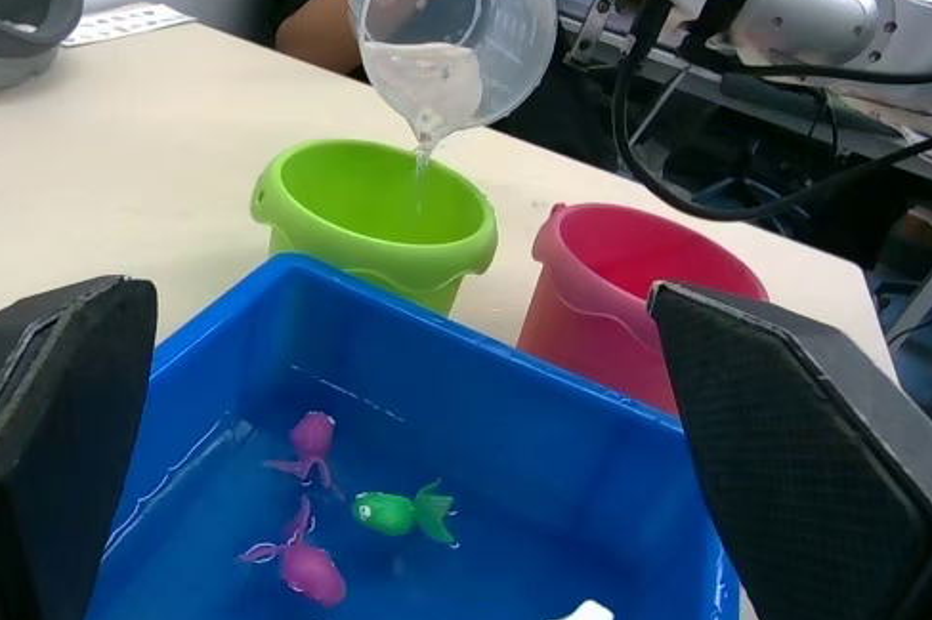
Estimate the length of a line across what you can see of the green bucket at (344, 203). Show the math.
Physical span ~ 11.8 cm
Edge pixels: (262, 174), (492, 256)
Span in the image = sqrt((492 - 262)**2 + (256 - 174)**2) = 244 px
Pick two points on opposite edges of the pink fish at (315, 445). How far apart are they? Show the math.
Physical span ~ 2.8 cm
Edge pixels: (302, 480), (328, 414)
Span in the image = sqrt((328 - 302)**2 + (480 - 414)**2) = 71 px
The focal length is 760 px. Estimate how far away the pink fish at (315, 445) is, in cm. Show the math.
Distance from the camera = focal length * physical span / span in the image = 760 * 2.8 / 71 = 30.0 cm
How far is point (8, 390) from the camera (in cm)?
6.3
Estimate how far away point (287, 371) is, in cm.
33.5
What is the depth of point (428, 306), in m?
0.35
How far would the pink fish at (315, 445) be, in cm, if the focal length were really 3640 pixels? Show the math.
Distance from the camera = focal length * physical span / span in the image = 3640 * 2.8 / 71 = 143.5 cm
